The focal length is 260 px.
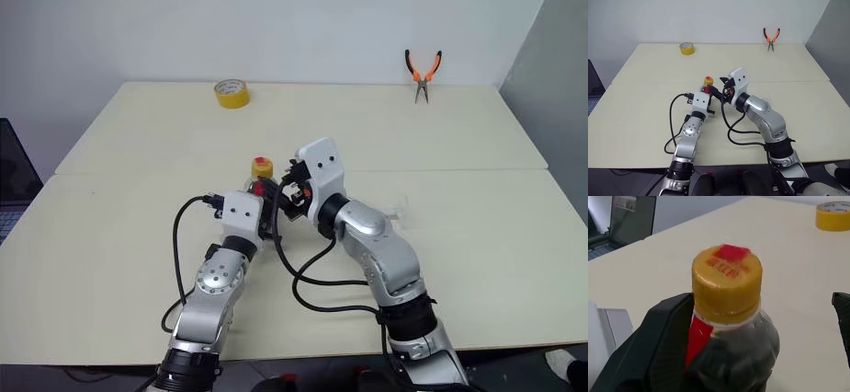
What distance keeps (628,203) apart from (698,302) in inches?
37.33

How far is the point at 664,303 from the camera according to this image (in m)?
0.085

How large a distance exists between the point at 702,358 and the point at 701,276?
31 mm

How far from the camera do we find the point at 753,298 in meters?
0.095

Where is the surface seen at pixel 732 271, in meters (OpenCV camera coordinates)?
(0.005, -0.008, 0.094)

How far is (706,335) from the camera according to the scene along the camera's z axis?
98 millimetres

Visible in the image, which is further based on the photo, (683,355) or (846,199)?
(846,199)

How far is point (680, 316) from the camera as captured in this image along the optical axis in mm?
83

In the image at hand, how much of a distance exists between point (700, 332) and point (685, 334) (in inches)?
0.47

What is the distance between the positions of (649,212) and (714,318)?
0.899 metres

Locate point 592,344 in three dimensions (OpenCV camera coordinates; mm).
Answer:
(-46, 18, 99)

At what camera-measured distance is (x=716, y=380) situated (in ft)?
0.329

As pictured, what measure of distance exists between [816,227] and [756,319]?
522mm

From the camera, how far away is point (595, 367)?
0.092m

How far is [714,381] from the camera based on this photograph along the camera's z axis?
101 mm

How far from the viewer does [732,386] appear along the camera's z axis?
102mm

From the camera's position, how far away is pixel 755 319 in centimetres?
10.3

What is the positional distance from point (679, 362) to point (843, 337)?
0.200 ft

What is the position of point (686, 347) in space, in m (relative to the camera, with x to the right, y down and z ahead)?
(-0.011, 0.018, 0.088)
